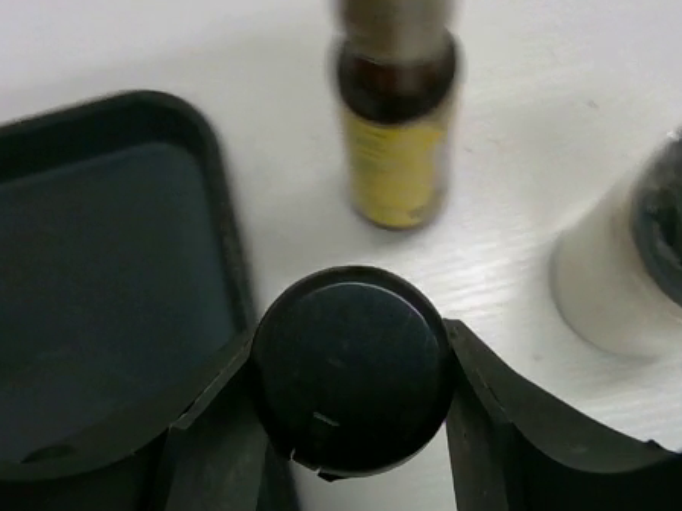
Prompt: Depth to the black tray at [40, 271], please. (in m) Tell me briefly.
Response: 0.275 meters.

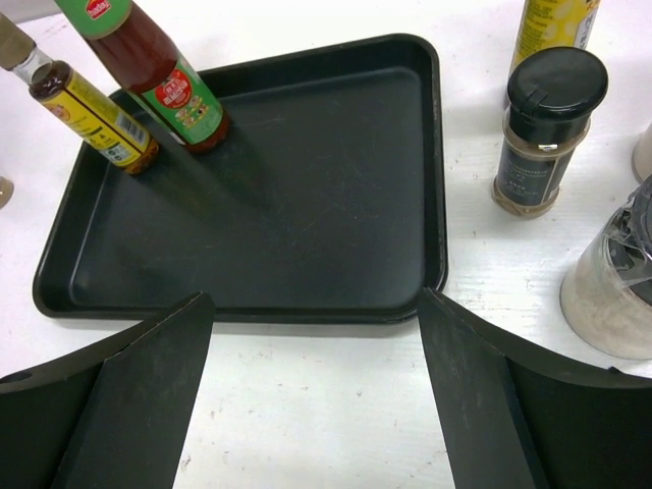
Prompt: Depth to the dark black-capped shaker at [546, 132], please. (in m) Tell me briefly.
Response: 0.190 meters.

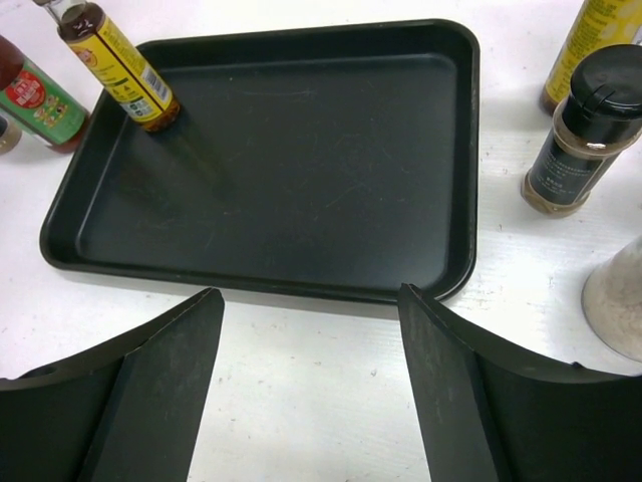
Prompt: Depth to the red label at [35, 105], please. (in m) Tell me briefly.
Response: 0.337 meters.

